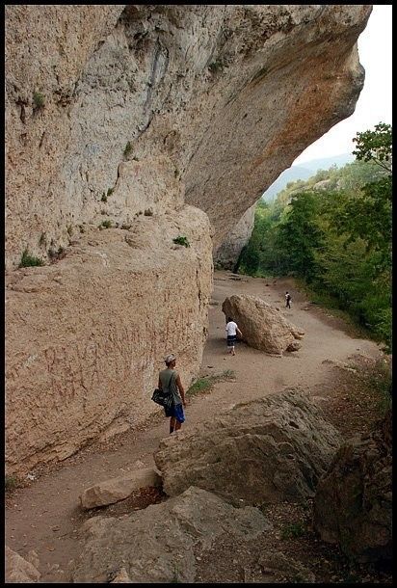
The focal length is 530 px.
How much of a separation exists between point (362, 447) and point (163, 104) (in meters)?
11.2

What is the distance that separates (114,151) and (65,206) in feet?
8.74

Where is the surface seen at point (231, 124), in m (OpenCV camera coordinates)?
(1.25, -6.38, 20.14)

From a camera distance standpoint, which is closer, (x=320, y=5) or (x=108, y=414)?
(x=108, y=414)

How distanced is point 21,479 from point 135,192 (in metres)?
7.65

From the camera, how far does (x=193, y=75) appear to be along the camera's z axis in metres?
15.2

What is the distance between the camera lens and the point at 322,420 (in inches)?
348

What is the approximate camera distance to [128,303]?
35.9ft

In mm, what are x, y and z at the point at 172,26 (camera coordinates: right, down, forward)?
(-649, -6793, 13562)

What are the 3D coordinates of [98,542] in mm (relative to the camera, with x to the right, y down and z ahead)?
(-1138, 2832, 6094)

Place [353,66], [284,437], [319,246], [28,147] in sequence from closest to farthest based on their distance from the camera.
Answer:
[284,437]
[28,147]
[353,66]
[319,246]

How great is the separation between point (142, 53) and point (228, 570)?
38.6ft

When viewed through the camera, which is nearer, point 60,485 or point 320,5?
point 60,485

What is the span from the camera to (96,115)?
12070mm

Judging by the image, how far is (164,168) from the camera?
50.9ft

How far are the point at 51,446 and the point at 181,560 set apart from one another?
4.28m

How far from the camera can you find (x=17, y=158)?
29.2ft

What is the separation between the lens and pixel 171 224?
14.2 m

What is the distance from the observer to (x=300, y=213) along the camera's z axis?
36.5 meters

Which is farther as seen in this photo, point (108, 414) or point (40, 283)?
point (108, 414)

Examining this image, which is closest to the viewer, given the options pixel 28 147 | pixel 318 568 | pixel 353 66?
pixel 318 568

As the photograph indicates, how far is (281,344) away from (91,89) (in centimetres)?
1056

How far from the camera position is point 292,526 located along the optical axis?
6.43m
